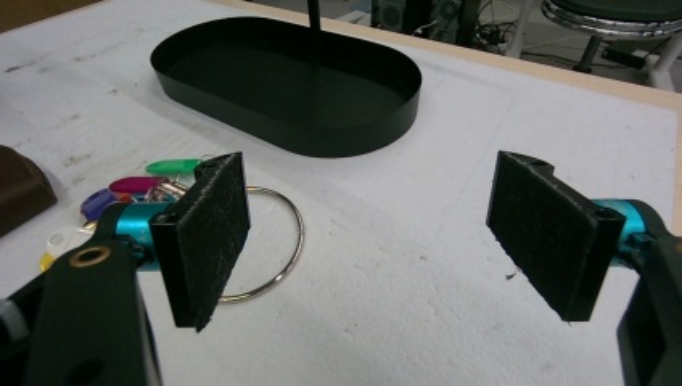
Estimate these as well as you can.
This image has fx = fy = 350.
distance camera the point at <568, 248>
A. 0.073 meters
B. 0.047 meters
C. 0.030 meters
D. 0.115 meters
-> A
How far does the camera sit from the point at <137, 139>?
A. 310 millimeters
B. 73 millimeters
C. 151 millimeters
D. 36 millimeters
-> A
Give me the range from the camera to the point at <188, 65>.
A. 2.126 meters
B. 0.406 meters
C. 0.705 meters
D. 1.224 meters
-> B
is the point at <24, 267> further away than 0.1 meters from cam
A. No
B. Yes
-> B
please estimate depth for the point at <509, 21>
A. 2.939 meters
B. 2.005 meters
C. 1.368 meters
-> B
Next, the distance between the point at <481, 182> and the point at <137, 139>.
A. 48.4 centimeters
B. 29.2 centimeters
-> B
